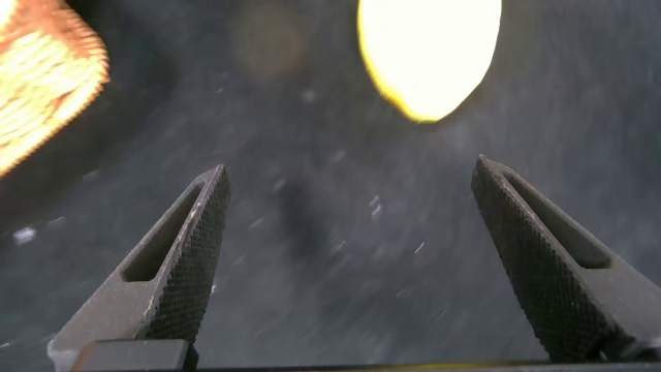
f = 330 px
Prompt: How far does the point at [26, 83] lie from the point of view of this shot?
Response: Roughly 13.1 centimeters

Prompt: What is the true 3D distance from the point at [623, 109] to the point at [68, 256]?
Response: Roughly 34.1 centimeters

Prompt: the depth at the point at [68, 256]?
Response: Roughly 16.2 centimeters

Prompt: Tell me the distance from the viewpoint to the point at [263, 289].
Response: Roughly 17.7 centimeters

Prompt: From where this photo was taken, how far away is the point at [42, 291]?
Response: Roughly 16.0 centimeters

Prompt: Estimate how far from the lens the point at [102, 113] is.
Response: Roughly 16.7 centimeters

Prompt: If I'm looking through this camera, how far away is the point at [623, 109]?
Response: Roughly 22.0 centimeters

Prompt: what is distance of the point at [476, 81] to the camera
Response: Roughly 16.6 centimeters

